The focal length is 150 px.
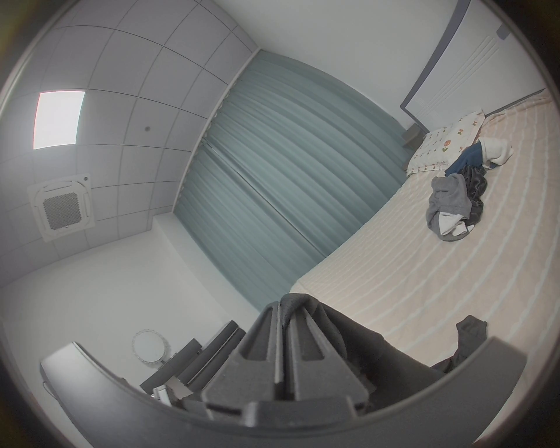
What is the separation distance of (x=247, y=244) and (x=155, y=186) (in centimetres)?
184.3

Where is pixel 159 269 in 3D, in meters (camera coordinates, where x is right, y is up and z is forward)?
(-2.147, -0.823, 2.213)

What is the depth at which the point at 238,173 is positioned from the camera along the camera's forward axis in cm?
199.2

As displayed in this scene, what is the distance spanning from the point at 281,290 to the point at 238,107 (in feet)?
9.009

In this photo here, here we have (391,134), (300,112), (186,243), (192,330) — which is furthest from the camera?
(186,243)

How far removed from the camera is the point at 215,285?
7.753 feet

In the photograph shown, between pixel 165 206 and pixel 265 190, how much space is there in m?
2.182

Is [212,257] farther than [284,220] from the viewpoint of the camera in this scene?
Yes

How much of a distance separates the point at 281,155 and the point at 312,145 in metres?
0.391

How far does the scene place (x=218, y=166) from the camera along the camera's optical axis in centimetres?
209.9

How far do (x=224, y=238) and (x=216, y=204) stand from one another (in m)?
0.565

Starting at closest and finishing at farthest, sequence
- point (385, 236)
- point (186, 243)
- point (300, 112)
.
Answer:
point (385, 236) → point (300, 112) → point (186, 243)

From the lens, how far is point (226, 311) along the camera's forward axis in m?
2.145

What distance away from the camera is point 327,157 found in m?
1.532

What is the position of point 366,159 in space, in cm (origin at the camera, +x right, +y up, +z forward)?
(91.4, 67.6, 138.5)

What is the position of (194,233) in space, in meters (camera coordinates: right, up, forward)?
(-1.622, -0.175, 2.656)

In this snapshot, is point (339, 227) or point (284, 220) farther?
point (284, 220)

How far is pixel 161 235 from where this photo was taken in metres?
2.411

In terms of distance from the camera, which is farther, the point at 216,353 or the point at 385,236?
the point at 216,353

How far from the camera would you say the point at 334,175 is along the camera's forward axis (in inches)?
60.97

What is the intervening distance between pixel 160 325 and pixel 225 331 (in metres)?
1.015

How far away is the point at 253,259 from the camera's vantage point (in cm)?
223.8

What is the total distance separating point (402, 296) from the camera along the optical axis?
360mm
